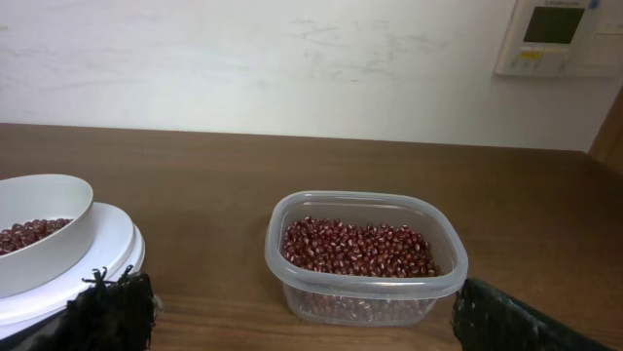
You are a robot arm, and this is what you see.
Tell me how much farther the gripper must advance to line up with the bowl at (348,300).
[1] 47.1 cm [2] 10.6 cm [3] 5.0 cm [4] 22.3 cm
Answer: [2] 10.6 cm
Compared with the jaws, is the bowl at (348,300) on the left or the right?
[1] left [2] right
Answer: [2] right
